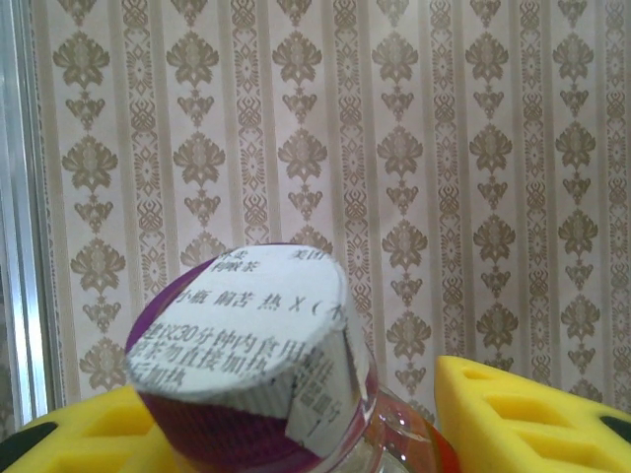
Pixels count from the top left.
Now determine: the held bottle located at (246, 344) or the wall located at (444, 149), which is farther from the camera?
The wall
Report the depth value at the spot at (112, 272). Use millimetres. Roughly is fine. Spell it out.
Five hundred thirteen millimetres
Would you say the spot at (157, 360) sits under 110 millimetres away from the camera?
Yes
